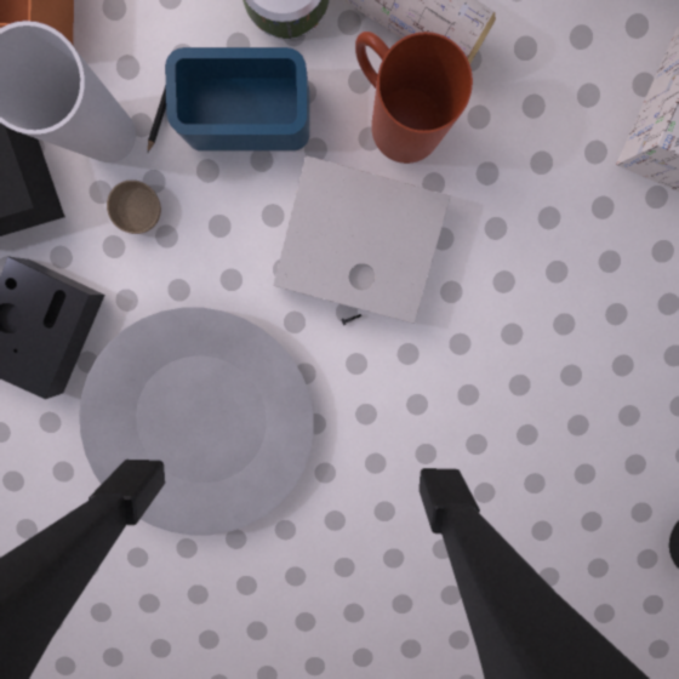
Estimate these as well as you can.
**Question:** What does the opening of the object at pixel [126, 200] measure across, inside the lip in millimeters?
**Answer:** 49

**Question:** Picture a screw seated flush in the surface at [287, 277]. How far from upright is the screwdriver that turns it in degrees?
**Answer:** 0

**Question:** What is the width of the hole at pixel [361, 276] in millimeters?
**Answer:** 26

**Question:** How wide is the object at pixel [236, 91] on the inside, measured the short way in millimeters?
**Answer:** 57

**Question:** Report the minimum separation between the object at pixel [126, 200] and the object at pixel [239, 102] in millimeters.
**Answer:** 57

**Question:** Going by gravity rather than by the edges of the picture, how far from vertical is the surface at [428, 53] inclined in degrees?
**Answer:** 2

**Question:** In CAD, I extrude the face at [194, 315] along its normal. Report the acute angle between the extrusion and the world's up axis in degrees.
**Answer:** 15

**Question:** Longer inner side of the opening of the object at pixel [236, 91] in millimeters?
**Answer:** 109

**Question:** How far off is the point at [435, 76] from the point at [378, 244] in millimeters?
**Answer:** 158

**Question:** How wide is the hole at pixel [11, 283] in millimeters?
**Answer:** 12

